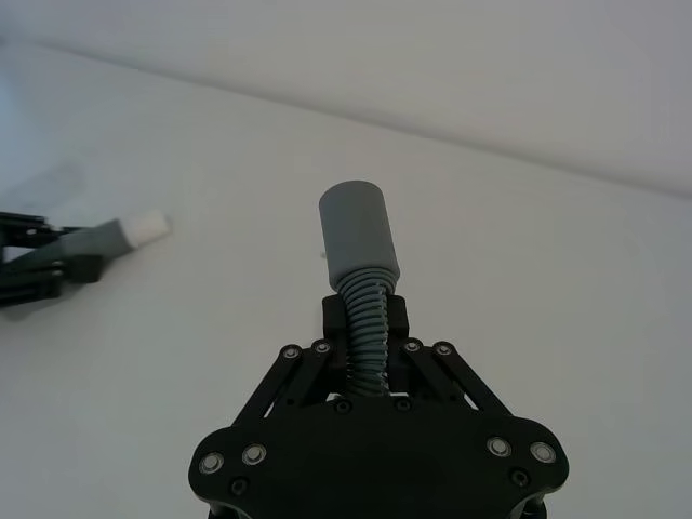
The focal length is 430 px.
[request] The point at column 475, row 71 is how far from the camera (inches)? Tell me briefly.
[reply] Its depth is about 14.5 inches.
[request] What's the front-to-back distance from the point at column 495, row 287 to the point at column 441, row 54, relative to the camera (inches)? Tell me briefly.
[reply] 3.1 inches.
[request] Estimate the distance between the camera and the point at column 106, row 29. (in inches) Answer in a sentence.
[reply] The camera is 21.4 inches from the point at column 106, row 29.
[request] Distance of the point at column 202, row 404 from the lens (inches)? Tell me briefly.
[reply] 9.9 inches.
